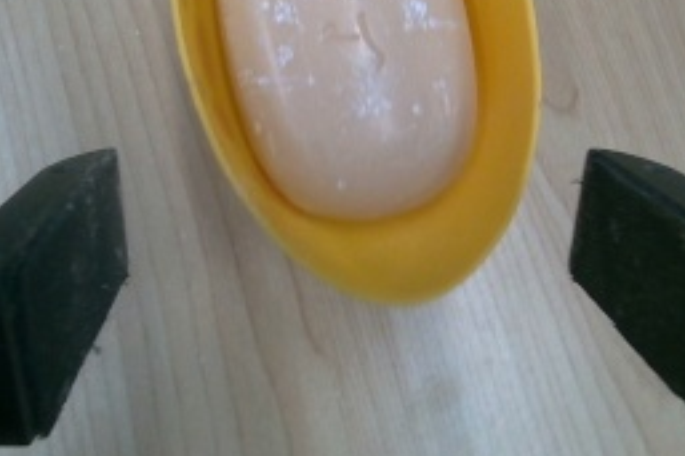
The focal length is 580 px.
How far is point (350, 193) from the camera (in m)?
0.13
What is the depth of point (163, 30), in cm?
18.1
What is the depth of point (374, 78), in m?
0.13
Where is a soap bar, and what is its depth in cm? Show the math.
Pixel: (339, 1)
Opposite edges: (227, 58), (461, 7)
Size in pixels = √((461 − 227)² + (58 − 7)²) = 239 px
Real size ≈ 5.5 cm
Depth = focal length × real size / size in pixels = 580 × 5.5 / 239 = 13.3 cm
